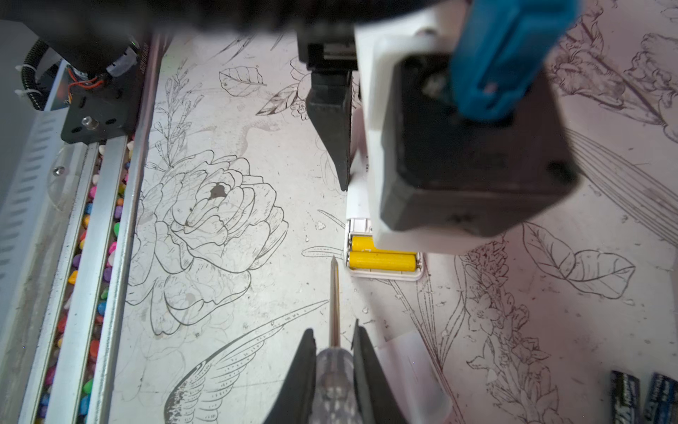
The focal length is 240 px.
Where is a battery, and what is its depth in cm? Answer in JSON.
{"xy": [361, 259], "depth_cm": 15.9}
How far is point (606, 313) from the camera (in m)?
0.144
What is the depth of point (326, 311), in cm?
16.1
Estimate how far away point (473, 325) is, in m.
0.149
